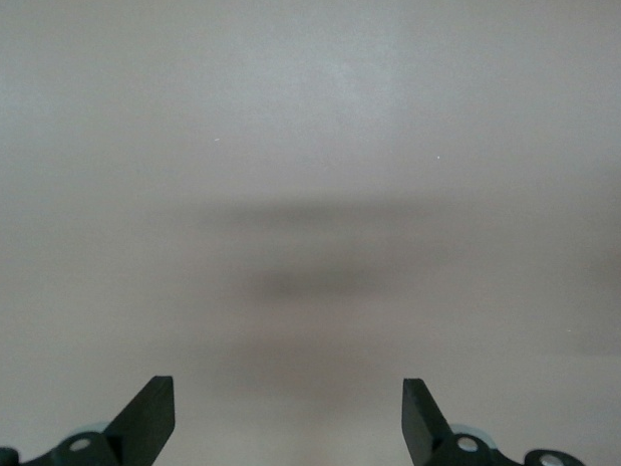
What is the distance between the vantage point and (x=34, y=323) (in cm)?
55.3

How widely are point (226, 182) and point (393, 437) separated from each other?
448 mm

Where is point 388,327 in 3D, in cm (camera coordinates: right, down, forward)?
(10.9, 13.2, 53.7)

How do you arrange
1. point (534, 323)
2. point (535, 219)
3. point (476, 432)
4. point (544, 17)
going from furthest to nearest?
1. point (476, 432)
2. point (534, 323)
3. point (535, 219)
4. point (544, 17)

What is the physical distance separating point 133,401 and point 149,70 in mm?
444

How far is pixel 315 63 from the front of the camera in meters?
0.46

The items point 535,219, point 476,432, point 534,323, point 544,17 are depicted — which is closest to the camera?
point 544,17

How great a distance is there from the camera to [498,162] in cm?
48.2

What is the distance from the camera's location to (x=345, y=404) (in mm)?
568

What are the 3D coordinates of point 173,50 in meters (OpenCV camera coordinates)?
(-0.163, -0.217, 0.464)

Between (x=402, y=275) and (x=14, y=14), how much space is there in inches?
22.31

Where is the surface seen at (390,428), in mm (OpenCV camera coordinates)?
(121, 294, 576)

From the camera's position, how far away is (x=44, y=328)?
554mm

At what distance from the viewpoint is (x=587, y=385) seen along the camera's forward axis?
21.59 inches

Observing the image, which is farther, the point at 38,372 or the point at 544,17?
the point at 38,372

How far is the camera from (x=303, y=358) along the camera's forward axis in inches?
21.74

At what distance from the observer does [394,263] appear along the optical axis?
0.52 m

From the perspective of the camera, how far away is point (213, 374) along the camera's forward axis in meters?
0.56

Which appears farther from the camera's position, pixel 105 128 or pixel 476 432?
pixel 476 432

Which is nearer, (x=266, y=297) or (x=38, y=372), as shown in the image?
(x=266, y=297)

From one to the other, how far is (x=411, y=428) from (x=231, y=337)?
0.45 m

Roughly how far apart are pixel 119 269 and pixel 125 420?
46.1cm

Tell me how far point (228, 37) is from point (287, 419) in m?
0.53
